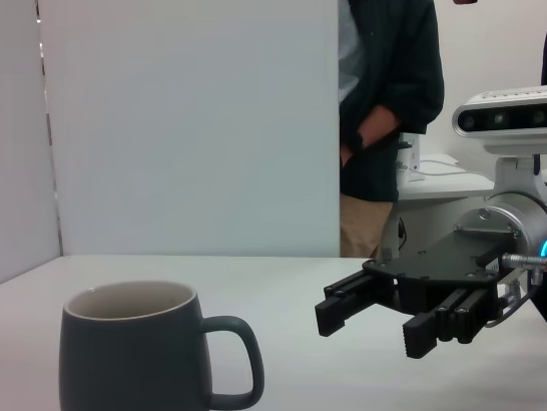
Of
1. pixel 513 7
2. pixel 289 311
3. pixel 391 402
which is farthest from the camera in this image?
pixel 513 7

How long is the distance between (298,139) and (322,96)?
0.060 meters

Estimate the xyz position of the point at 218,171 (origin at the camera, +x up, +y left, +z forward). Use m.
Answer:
(0.044, 0.071, 0.794)

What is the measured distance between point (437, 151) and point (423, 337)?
1946 millimetres

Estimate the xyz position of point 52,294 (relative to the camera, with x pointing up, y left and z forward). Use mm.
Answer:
(-97, 242, 662)

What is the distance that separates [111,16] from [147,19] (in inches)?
1.83

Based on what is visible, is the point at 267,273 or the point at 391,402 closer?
the point at 391,402

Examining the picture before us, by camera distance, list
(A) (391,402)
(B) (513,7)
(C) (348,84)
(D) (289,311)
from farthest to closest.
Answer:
(B) (513,7)
(C) (348,84)
(D) (289,311)
(A) (391,402)

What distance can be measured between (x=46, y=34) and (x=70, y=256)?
0.292m

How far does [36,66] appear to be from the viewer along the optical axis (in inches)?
30.64

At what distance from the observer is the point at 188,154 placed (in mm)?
794

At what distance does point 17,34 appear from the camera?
740 millimetres

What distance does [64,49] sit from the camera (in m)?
0.786

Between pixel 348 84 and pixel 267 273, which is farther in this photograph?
pixel 348 84

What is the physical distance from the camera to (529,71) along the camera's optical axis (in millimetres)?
2033

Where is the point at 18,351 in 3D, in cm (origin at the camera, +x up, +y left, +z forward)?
(-12.4, 21.6, 51.2)

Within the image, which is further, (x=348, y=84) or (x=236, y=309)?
(x=348, y=84)

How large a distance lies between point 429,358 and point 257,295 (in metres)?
0.215

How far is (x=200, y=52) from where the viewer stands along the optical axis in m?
0.768

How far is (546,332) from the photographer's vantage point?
20.96 inches

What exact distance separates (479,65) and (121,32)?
1.552 m

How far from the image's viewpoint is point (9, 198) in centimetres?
72.5

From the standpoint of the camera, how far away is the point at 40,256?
785mm
